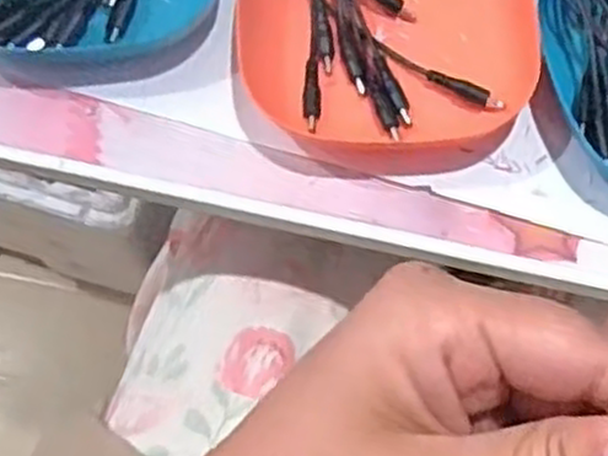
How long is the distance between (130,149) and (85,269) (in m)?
0.527

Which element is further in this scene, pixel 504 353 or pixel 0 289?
pixel 0 289

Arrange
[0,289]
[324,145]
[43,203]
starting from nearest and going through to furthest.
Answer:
[324,145]
[43,203]
[0,289]

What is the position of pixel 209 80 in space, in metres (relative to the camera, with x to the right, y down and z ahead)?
(-0.046, -0.072, 0.438)

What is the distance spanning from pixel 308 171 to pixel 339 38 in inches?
2.72

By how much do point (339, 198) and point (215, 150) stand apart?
0.209 feet

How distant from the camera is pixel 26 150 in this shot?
426 millimetres

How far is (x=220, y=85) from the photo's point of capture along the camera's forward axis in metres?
0.437

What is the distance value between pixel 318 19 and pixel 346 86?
0.125 ft

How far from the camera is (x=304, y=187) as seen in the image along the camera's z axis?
41.0 centimetres

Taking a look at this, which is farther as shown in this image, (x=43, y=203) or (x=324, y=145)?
(x=43, y=203)

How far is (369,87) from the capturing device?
42.0 cm

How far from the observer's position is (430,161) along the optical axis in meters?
0.409

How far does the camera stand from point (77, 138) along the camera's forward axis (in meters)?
0.424

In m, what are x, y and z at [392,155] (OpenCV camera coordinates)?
(0.041, -0.034, 0.409)

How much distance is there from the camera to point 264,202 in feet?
1.345

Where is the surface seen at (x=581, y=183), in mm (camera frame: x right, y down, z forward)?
(130, -21, 406)

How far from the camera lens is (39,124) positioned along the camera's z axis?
427mm

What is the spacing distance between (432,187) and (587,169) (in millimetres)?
74

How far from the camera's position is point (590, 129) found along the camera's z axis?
0.396m

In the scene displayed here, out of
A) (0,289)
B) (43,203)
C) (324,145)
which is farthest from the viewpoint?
(0,289)

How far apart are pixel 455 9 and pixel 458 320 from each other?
10.82 inches

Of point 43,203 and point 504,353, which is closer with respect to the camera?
point 504,353
